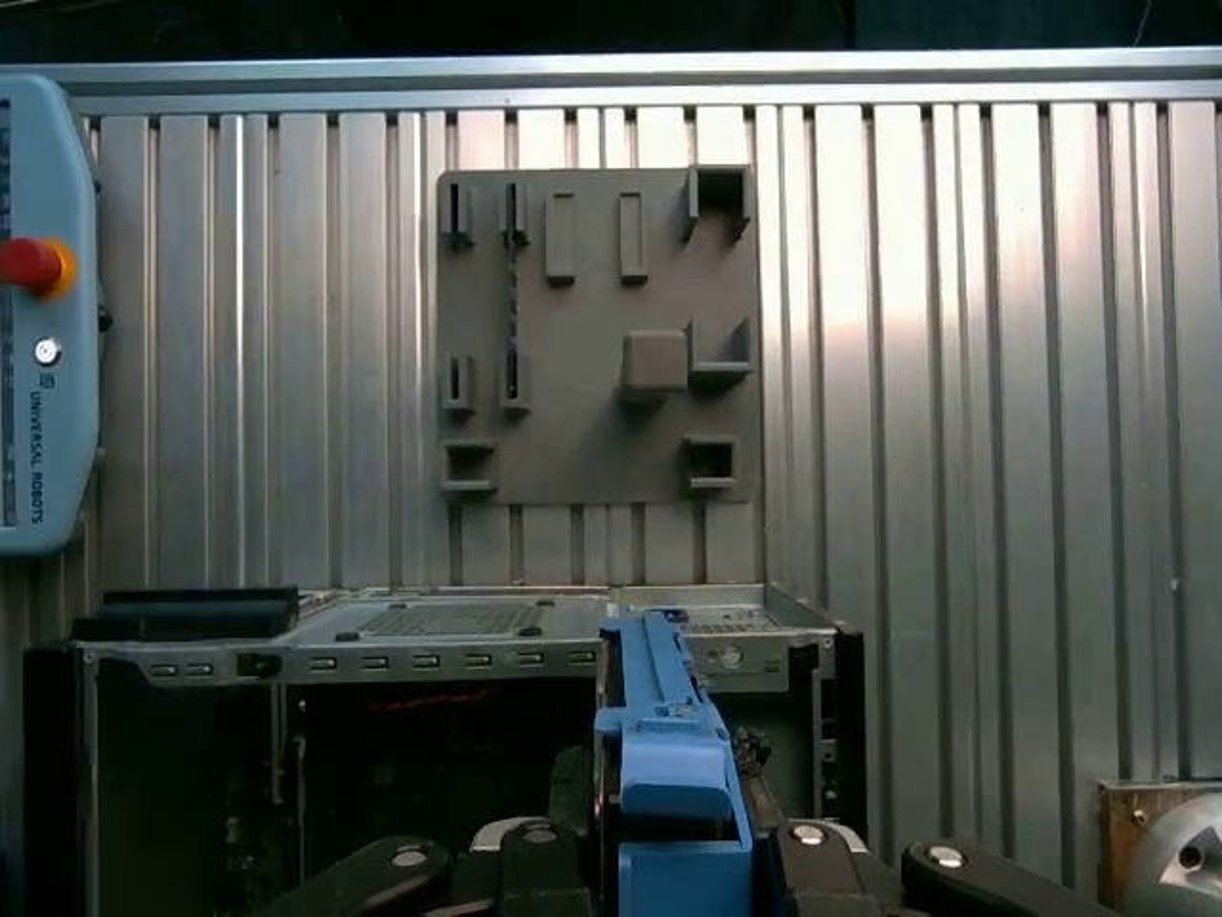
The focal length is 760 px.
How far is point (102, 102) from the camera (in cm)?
49.4
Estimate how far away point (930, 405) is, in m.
0.495
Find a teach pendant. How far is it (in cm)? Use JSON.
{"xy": [39, 323], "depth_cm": 45.1}
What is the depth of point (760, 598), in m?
0.477
